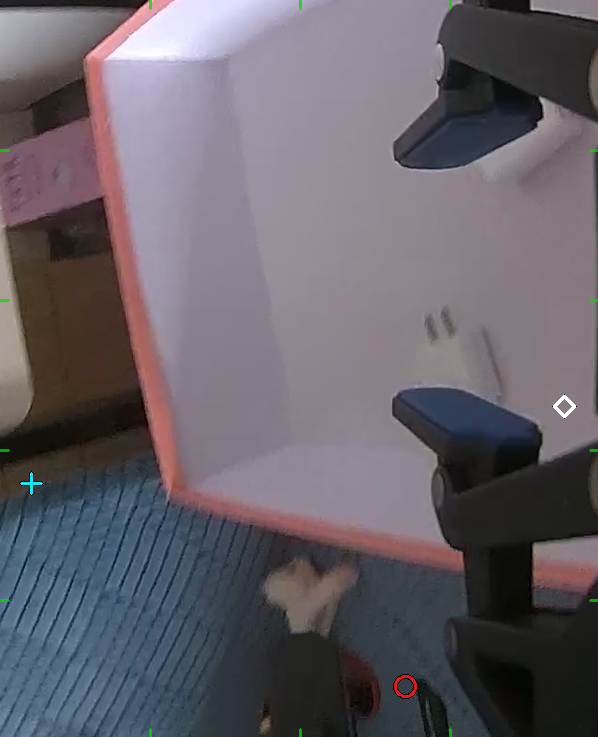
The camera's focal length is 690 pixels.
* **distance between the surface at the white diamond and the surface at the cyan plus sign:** 32.9 centimetres
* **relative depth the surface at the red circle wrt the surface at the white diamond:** 15.1 centimetres
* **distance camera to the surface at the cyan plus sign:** 43.1 centimetres
